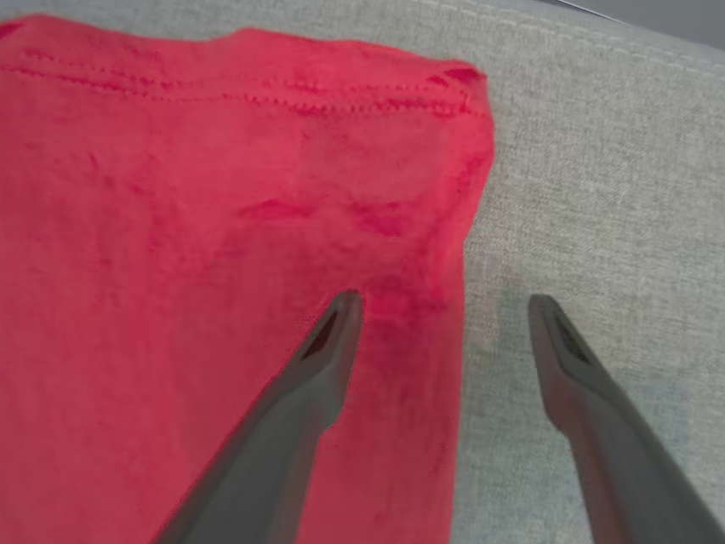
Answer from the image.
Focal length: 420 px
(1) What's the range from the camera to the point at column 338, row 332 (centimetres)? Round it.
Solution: 9 cm
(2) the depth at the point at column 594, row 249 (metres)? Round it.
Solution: 0.11 m
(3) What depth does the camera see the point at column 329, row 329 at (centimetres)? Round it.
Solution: 10 cm
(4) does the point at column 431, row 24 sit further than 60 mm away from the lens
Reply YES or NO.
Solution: YES
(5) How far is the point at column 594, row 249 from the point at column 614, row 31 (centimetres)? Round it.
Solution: 7 cm
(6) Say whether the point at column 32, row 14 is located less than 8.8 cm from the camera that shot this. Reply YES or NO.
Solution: NO
